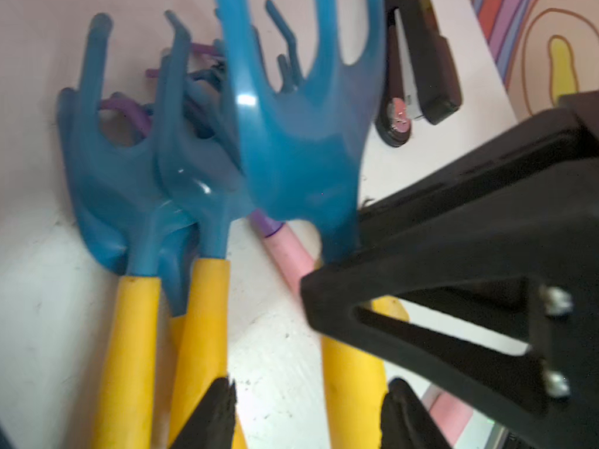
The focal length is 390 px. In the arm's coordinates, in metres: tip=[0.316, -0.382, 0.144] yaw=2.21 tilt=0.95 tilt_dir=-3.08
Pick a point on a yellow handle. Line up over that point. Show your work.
Yellow handle: at (123, 419)
Spot straight below the gripper: (149, 348)
Offset right in the image ≈ -0.016 m
Offset up in the image ≈ -0.021 m
Image right, in the arm's axes = (cos(yaw), sin(yaw)) = (cos(2.21), sin(2.21)) = (-0.597, 0.803)
Image up, in the arm's axes = (-sin(yaw), cos(yaw)) = (-0.803, -0.597)
Move = offset right * image right + offset up * image up = -0.016 * (-0.597, 0.803) + (-0.021) * (-0.803, -0.597) = (0.026, 0.000) m
New position = tip + move = (0.316, -0.382) + (0.026, 0.000) = (0.342, -0.382) m
Length of the move = sqrt(0.026^2 + 0.000^2) = 0.026 m
Lined up to begin with (within 0.02 m)? 0.026 >= 0.02, so no
